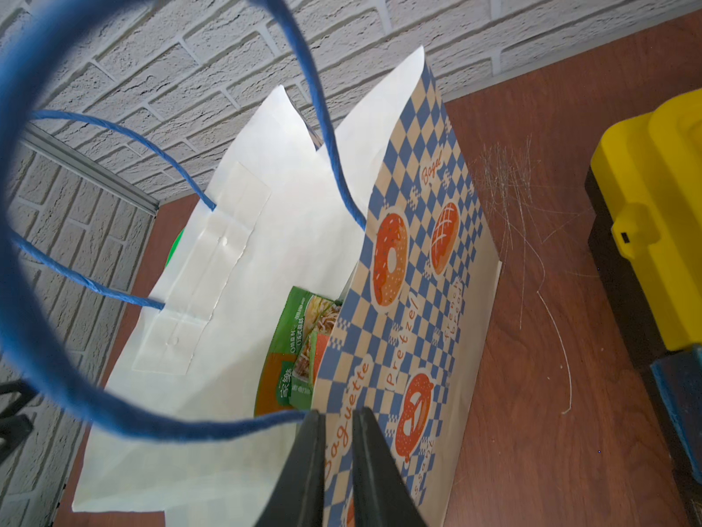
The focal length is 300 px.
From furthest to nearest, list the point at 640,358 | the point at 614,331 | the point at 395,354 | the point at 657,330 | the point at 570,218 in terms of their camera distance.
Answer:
the point at 570,218
the point at 614,331
the point at 640,358
the point at 657,330
the point at 395,354

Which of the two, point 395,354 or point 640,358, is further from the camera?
point 640,358

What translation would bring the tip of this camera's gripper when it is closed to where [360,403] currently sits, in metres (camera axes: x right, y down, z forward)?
(0.007, 0.013, 0.047)

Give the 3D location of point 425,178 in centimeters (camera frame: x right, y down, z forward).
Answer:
(4.3, -4.6, 17.3)

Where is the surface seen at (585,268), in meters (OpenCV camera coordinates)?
(0.248, 0.005, 0.321)

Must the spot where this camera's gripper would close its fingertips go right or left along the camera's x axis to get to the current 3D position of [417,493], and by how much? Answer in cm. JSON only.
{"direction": "right", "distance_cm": 1.7}

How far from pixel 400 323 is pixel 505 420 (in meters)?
0.22

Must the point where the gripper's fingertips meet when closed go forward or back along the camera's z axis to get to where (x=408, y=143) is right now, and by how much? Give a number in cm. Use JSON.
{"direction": "forward", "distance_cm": 5.7}

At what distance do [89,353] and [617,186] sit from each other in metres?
0.98

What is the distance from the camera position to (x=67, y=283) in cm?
67.3

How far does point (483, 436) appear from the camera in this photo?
1.022ft

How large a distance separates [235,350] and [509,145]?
0.42 meters

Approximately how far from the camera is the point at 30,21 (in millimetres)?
437

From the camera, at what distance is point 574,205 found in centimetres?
34.7

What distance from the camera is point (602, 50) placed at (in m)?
0.40

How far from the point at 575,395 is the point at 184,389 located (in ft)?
1.14

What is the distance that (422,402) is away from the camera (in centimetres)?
20.8

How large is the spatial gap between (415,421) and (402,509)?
0.502 feet

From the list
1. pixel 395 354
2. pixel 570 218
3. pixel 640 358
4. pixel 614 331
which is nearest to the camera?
pixel 395 354

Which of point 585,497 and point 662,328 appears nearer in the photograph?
point 662,328

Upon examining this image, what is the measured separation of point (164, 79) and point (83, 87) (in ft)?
0.56

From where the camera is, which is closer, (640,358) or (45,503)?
(640,358)

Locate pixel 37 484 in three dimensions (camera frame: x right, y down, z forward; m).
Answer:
(-0.657, 0.431, 0.601)

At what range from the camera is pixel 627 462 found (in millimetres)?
262

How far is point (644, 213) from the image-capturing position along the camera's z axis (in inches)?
7.54

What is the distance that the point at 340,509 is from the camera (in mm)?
134

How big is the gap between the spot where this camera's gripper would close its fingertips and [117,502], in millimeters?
144
